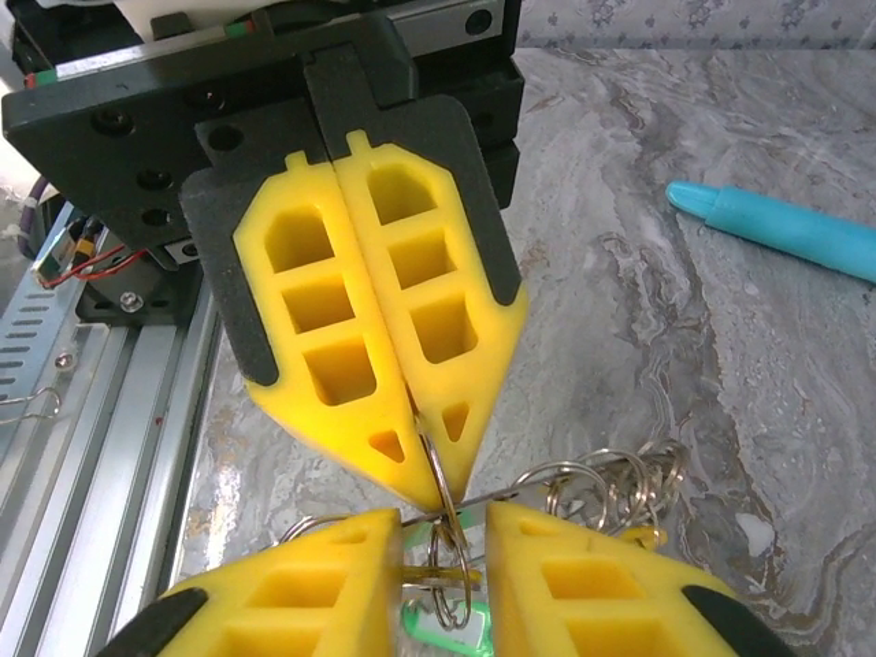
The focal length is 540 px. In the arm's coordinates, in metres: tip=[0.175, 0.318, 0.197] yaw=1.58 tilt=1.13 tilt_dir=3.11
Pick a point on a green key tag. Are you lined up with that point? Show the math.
Green key tag: at (420, 626)
Where the gripper would land if lowered straight down: (445, 531)
Gap right in the picture ≈ 0.002 m
Gap up in the picture ≈ 0.016 m (measured parallel to the ground, though from here the point appears below the landing spot)
Picture right, in the arm's axes = (cos(yaw), sin(yaw)) = (cos(1.58), sin(1.58)) = (-0.009, 1.000)
Picture up, in the arm's axes = (-sin(yaw), cos(yaw)) = (-1.000, -0.009)
Move = gap right * picture right + gap up * picture up = 0.002 * (-0.009, 1.000) + 0.016 * (-1.000, -0.009) = (-0.016, 0.002) m
Goal = tip + move = (0.175, 0.318) + (-0.016, 0.002) = (0.159, 0.320) m
Length of the move = sqrt((-0.016)^2 + 0.002^2) = 0.016 m
Lined up (within 0.02 m)? 0.016 < 0.02, so yes
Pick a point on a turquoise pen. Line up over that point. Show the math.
Turquoise pen: at (835, 242)
Where the gripper would land if lowered straight down: (445, 531)
Gap right in the picture ≈ 0.287 m
Gap up in the picture ≈ 0.247 m
Picture right, in the arm's axes = (cos(yaw), sin(yaw)) = (cos(1.58), sin(1.58)) = (-0.009, 1.000)
Picture up, in the arm's axes = (-sin(yaw), cos(yaw)) = (-1.000, -0.009)
Move = gap right * picture right + gap up * picture up = 0.287 * (-0.009, 1.000) + 0.247 * (-1.000, -0.009) = (-0.250, 0.285) m
Goal = tip + move = (0.175, 0.318) + (-0.250, 0.285) = (-0.075, 0.603) m
Length of the move = sqrt((-0.250)^2 + 0.285^2) = 0.379 m
Lined up before moving (within 0.02 m)? 0.379 >= 0.02, so no
